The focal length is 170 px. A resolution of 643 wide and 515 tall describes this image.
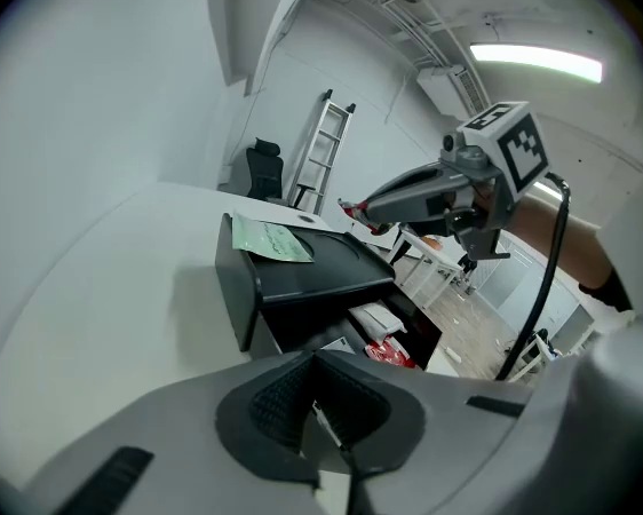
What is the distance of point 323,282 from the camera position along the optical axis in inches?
6.98

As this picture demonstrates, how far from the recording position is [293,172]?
215.7 centimetres

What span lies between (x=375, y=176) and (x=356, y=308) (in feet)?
9.652

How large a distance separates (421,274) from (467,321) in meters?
1.321

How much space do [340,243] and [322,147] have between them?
230.3cm

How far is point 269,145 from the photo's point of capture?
1.749 meters

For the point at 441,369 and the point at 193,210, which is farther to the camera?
the point at 193,210

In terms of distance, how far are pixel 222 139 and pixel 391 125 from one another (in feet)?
8.152

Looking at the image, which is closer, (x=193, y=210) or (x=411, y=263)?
(x=193, y=210)

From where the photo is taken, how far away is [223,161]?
5.555ft

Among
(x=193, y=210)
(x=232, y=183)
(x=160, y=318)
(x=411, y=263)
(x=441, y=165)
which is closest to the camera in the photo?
(x=160, y=318)

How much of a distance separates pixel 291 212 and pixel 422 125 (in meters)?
3.410

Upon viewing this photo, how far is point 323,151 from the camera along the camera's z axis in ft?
7.012

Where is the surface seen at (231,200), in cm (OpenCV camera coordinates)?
(-27.3, -17.6, 47.8)

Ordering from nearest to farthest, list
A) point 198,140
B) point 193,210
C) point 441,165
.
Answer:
1. point 441,165
2. point 193,210
3. point 198,140

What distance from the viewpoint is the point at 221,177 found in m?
1.621

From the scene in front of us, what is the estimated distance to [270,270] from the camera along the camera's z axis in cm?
15.6

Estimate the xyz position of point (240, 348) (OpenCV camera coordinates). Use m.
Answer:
(-0.077, 0.088, 0.144)

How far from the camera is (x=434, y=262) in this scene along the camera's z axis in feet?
5.282

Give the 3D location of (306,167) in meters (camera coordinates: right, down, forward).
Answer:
(-0.199, -1.210, 2.175)

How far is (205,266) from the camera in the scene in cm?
22.0

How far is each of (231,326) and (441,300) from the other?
3622 mm

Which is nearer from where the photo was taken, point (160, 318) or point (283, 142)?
point (160, 318)
